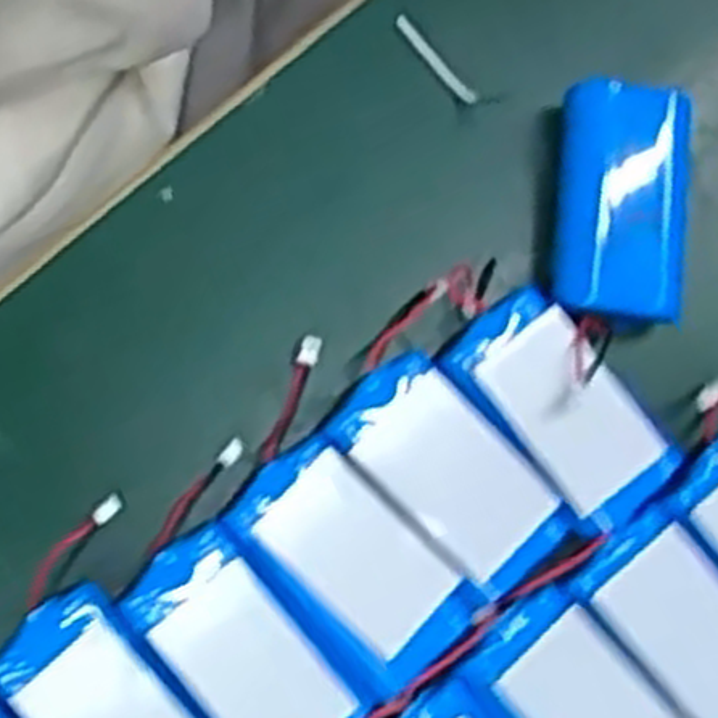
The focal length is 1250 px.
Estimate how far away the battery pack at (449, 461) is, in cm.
34.5
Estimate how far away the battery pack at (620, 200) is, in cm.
36.4
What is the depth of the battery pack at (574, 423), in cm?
34.7
